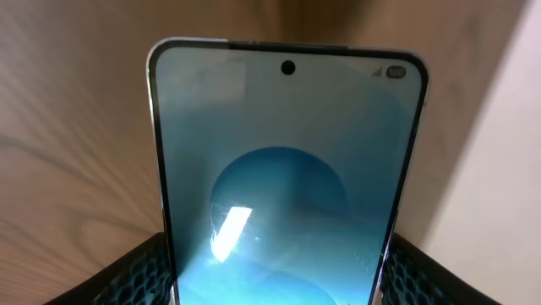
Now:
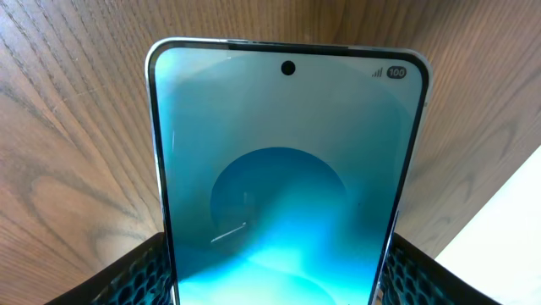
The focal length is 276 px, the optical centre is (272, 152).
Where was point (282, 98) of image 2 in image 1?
moved
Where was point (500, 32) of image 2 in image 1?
[413, 24]
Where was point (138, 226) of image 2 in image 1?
hidden
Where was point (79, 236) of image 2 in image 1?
hidden
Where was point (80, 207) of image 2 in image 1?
[120, 240]
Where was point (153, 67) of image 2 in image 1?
moved
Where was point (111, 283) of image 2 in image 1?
on the gripper
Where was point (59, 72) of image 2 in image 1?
[91, 141]
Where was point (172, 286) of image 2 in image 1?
moved
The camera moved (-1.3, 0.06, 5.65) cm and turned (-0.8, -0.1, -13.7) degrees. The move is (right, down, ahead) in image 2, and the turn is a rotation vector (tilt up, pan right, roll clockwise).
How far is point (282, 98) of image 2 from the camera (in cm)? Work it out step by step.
Same point in image 1: it moved, so can't triangulate
Depth: about 7.1 cm
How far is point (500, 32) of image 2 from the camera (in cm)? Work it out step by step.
Same point in image 1: (413, 24)
Lens distortion: small
Without the rotation = (413, 24) rotated by (0.8, 0.1, 13.7) degrees = (441, 57)
Disparity in x = 441 - 500 = -59 px
Pixels from centre = 441 - 272 = 169 px
Depth = (focal length * move right - pixels from centre * move ahead) / disparity = (276 * (-1.3) - 169 * 5.65) / (-59) = (-358.8 - 954.85) / (-59) = -1313.65 / (-59) = 22.3 cm
